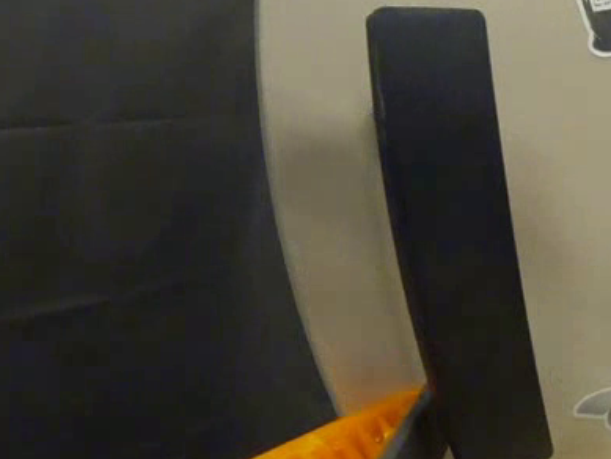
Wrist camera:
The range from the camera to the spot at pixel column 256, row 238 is 115.2 centimetres.
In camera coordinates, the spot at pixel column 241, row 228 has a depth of 113.9 centimetres.
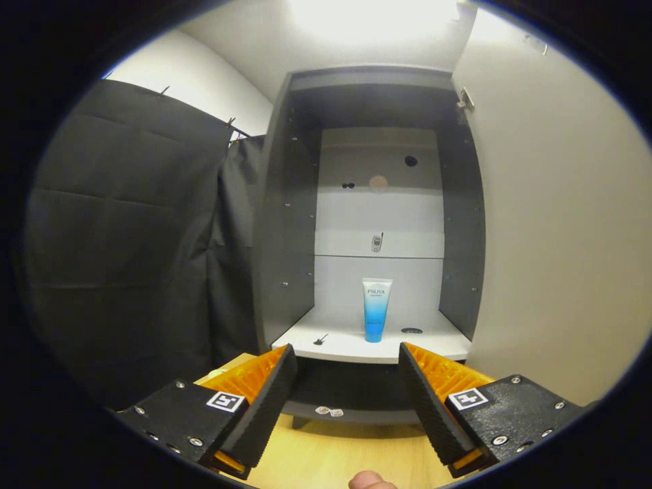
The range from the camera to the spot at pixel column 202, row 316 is 83.0 centimetres.
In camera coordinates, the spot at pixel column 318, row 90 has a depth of 37.1 centimetres.
